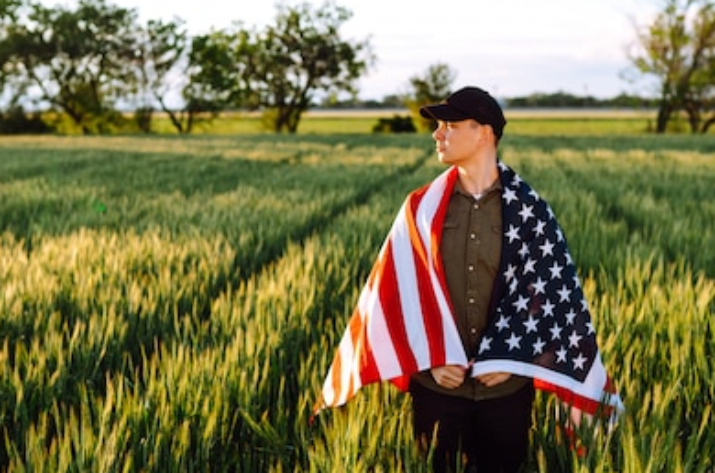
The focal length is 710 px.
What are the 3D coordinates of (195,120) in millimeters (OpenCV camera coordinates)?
(-14628, -10445, 63963)

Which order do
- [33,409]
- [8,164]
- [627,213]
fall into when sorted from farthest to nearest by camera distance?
[8,164] > [627,213] > [33,409]

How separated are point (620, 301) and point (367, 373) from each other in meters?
2.32

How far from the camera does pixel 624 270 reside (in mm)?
5092

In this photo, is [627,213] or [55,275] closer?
[55,275]

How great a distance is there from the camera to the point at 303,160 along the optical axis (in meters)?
20.0

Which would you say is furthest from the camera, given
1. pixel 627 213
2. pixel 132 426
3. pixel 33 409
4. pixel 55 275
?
pixel 627 213

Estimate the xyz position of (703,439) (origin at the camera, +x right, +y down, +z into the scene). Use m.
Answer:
(1.16, 0.69, 2.44)

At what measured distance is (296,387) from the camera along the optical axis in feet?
9.71

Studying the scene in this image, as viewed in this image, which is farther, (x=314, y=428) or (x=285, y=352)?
(x=285, y=352)

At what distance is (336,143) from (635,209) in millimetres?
24021

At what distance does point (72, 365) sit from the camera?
304 centimetres

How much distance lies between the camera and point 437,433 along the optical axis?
7.19 feet

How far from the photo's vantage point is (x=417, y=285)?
2167mm

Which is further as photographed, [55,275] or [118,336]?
[55,275]

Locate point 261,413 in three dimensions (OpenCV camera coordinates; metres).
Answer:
(-0.36, 0.66, 2.63)

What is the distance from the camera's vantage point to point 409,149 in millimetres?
27435

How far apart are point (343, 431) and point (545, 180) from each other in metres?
11.0

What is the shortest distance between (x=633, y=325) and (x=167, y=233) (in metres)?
4.13

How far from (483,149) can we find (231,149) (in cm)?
2402

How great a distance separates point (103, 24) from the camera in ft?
196

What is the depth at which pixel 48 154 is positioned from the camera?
71.9ft

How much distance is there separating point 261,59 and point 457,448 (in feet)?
204
